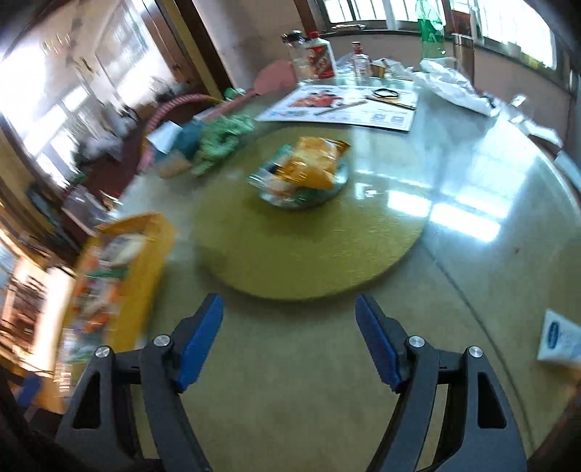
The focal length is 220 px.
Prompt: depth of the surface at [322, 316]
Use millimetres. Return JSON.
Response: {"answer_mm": 195}

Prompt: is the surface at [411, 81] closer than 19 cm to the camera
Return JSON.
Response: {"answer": false}

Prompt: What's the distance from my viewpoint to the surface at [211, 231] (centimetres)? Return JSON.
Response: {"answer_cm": 28.6}

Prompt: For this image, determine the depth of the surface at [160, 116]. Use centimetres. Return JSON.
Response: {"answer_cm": 106.7}

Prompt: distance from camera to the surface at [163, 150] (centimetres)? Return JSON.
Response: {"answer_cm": 36.3}

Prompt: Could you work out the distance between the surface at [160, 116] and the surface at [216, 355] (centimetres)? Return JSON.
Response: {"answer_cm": 143.8}

